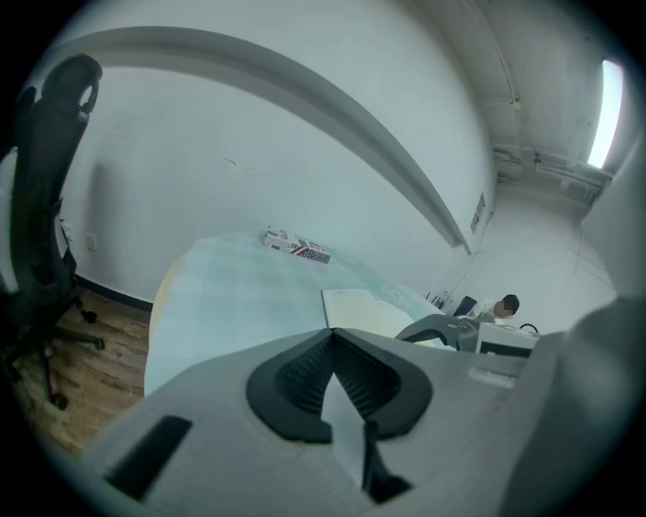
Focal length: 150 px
[INFO] spatial distance the small printed pack seen at (298, 244) to the surface at (439, 264): 2.114 m.
[INFO] range to the notebook seen at (357, 308): 0.349 m.
[INFO] Distance (the surface at (292, 138), the surface at (407, 235)): 1.185 m.
[INFO] nearer to lens (the surface at (319, 149) / the small printed pack seen at (298, 244)): The small printed pack seen at (298, 244).
[INFO] the surface at (439, 264) depth from viewpoint: 1.821 m.
[INFO] straight-line distance the surface at (305, 300) to the notebook seen at (357, 308): 0.131 m.
[INFO] the surface at (292, 138) range from camera: 0.645 m.
[INFO] the surface at (222, 134) or the surface at (290, 300) farther away: The surface at (222, 134).
